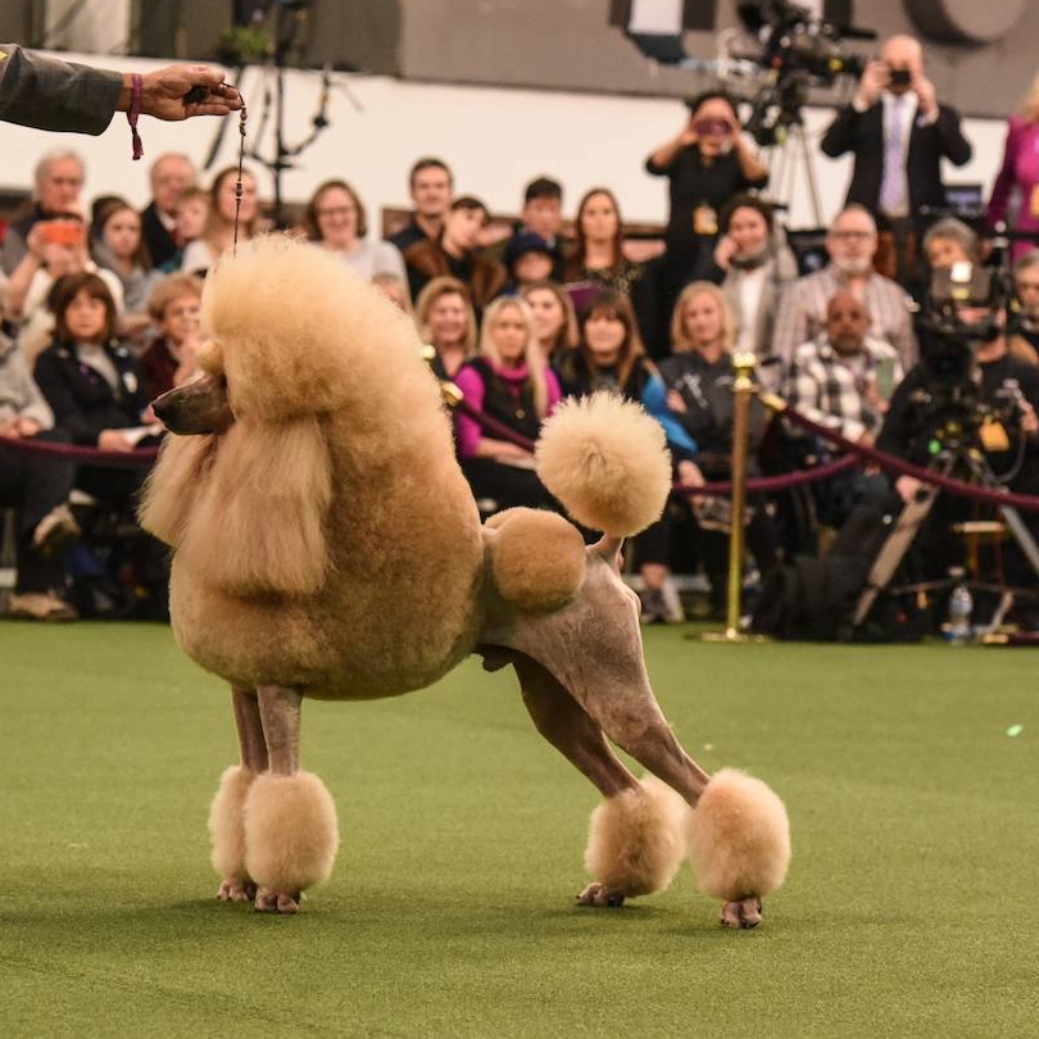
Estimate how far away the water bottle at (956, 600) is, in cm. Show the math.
Endpoints: (959, 567), (956, 643)
True size ~ 33.5 cm
Apparent size = sqrt((959 - 956)**2 + (643 - 567)**2) = 76 px
Focal length ~ 2600 px
Depth = focal length * true size / apparent size = 2600 * 33.5 / 76 = 1146.1 cm
